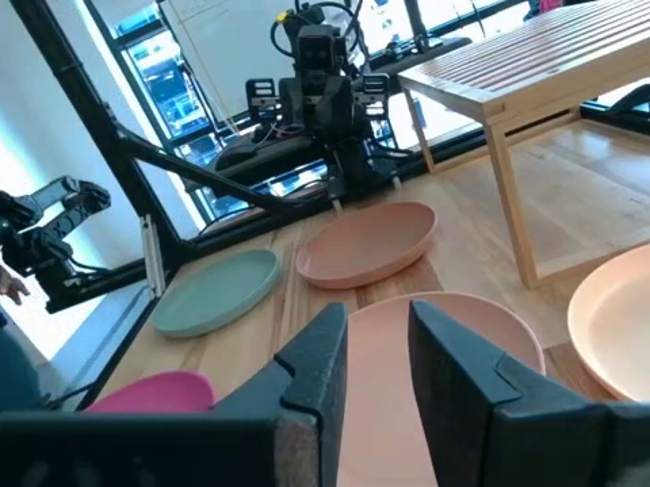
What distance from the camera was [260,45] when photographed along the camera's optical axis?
3.18 m

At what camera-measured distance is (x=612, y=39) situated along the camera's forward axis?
326mm

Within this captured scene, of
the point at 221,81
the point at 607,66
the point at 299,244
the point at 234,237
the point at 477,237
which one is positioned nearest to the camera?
the point at 607,66

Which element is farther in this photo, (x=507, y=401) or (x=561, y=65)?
(x=561, y=65)

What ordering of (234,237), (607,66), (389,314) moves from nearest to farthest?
1. (607,66)
2. (389,314)
3. (234,237)

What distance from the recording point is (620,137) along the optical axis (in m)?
0.57

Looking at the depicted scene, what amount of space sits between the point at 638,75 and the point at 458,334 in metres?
0.33

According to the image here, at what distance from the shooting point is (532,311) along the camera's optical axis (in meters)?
0.35

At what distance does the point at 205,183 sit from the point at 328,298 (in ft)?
1.21

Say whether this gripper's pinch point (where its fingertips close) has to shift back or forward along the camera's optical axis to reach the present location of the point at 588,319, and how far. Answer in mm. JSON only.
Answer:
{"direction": "forward", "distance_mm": 202}

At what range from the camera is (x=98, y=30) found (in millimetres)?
3191

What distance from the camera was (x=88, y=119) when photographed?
2.272 ft

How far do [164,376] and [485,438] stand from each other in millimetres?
434

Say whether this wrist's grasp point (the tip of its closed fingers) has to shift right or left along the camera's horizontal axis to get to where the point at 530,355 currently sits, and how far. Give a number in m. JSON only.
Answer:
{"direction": "right", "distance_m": 0.123}

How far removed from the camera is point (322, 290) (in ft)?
1.71

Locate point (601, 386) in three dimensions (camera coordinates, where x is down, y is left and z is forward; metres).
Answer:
(0.090, -0.174, 0.269)

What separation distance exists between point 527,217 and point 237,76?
3180 mm

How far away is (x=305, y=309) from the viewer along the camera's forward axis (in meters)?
0.50

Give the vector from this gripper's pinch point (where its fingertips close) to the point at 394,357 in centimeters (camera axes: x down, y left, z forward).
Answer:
(7.8, -4.6, 26.1)

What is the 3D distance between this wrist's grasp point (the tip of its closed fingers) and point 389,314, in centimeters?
32.7

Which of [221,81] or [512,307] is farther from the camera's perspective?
[221,81]

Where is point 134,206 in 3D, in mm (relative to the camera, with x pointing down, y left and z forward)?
(-65, 332, 772)

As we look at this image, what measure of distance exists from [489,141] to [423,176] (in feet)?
1.34

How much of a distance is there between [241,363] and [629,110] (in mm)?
614

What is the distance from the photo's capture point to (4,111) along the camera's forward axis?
2441 millimetres

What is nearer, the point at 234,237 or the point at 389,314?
the point at 389,314

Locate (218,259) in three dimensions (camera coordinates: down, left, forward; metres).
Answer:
(0.027, 0.184, 0.767)
